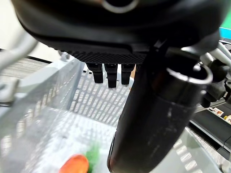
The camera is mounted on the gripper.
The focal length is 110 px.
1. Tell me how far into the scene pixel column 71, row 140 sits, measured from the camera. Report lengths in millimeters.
305 mm
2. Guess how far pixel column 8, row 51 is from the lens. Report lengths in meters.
0.122 m
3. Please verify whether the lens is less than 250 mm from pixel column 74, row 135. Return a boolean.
False
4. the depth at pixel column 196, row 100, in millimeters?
54 mm
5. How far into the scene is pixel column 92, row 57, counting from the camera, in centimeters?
7.3 cm
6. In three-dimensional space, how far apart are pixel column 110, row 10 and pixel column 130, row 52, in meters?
0.022 m
